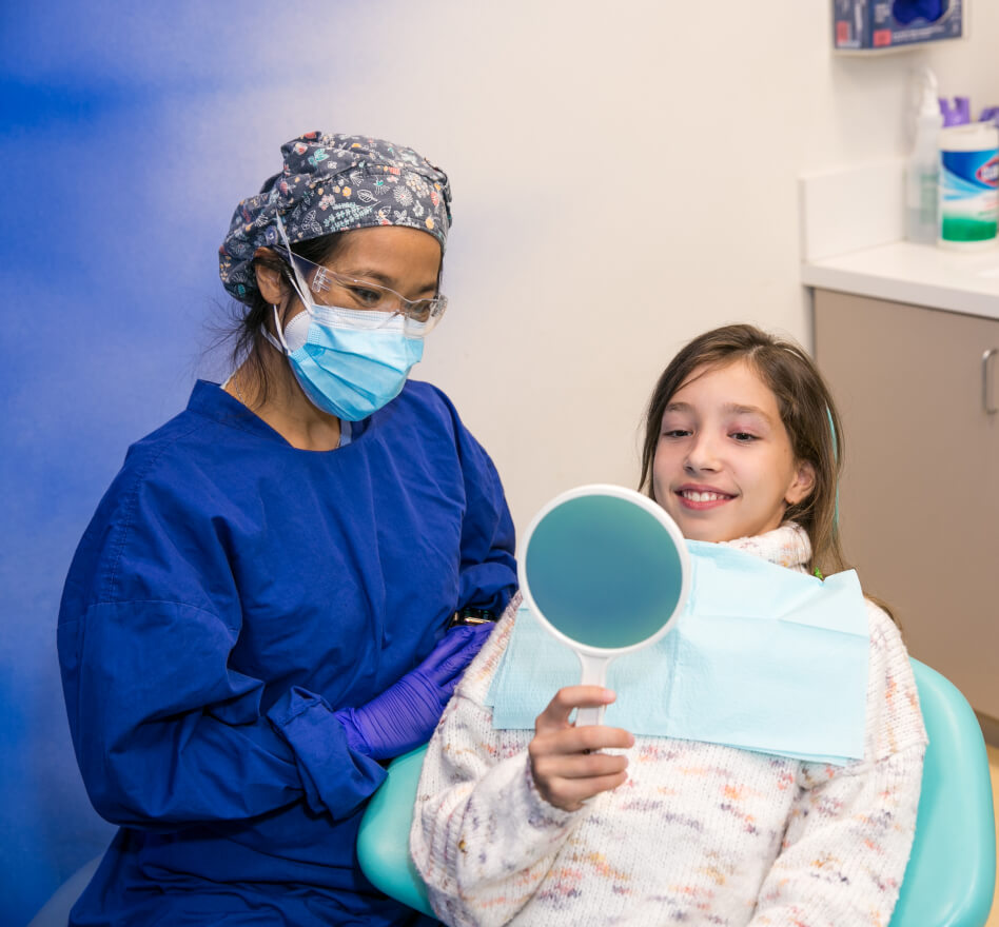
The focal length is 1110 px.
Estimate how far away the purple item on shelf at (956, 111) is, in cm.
234.8
